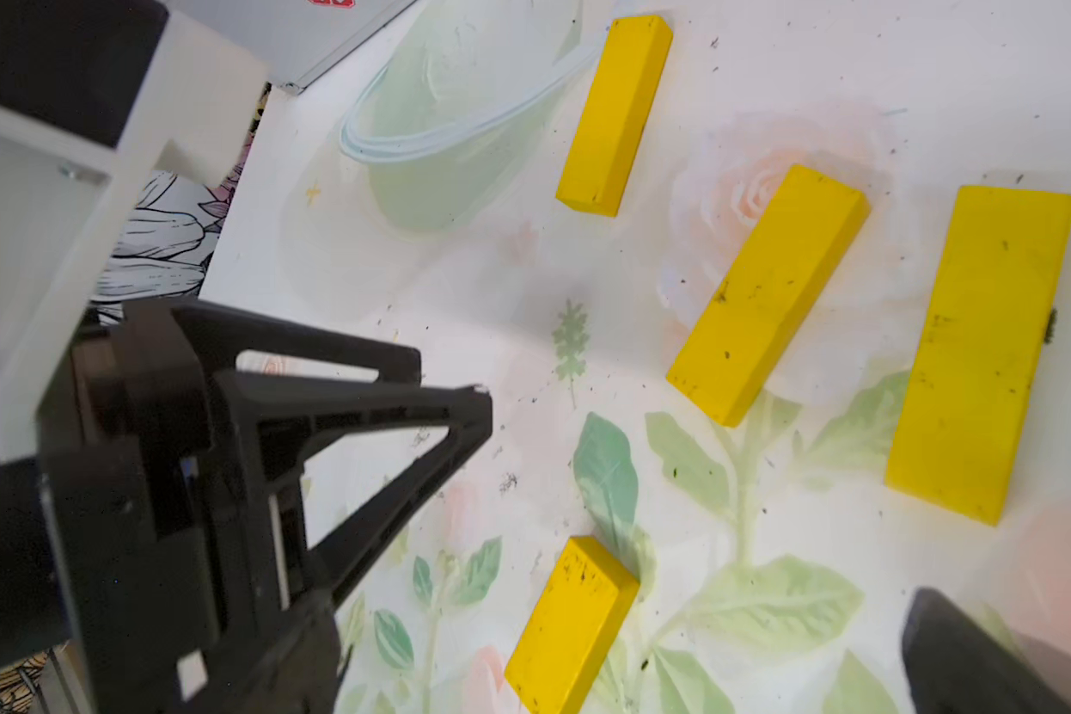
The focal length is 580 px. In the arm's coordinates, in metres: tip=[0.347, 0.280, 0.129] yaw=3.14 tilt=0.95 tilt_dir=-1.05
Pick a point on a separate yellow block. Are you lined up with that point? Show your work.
Separate yellow block: at (573, 627)
Spot straight below the gripper: (832, 552)
Gap right in the picture ≈ -0.097 m
Gap up in the picture ≈ -0.029 m
Picture right, in the arm's axes = (cos(yaw), sin(yaw)) = (cos(3.14), sin(3.14)) = (-1.000, 0.002)
Picture up, in the arm's axes = (-sin(yaw), cos(yaw)) = (-0.002, -1.000)
Move = gap right × picture right + gap up × picture up = -0.097 × (-1.000, 0.002) + (-0.029) × (-0.002, -1.000) = (0.097, 0.029) m
Goal = tip + move = (0.347, 0.280) + (0.097, 0.029) = (0.444, 0.309) m
Distance to move = √(0.097² + 0.029²) = 0.101 m
Lined up (within 0.02 m)? 0.101 ≥ 0.02, so no
